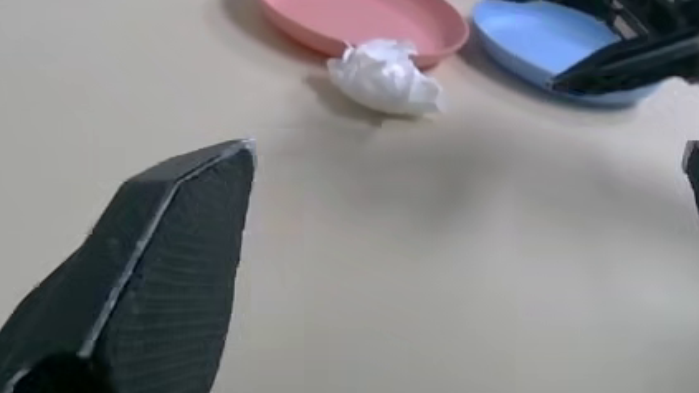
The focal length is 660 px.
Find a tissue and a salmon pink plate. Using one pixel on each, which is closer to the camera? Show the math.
Tissue: at (374, 73), depth ≈ 43.4 cm
Salmon pink plate: at (331, 4), depth ≈ 59.0 cm
Depths: 43.4 < 59.0
Answer: tissue
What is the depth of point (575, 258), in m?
0.358
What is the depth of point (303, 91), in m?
0.449
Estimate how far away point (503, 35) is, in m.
0.632
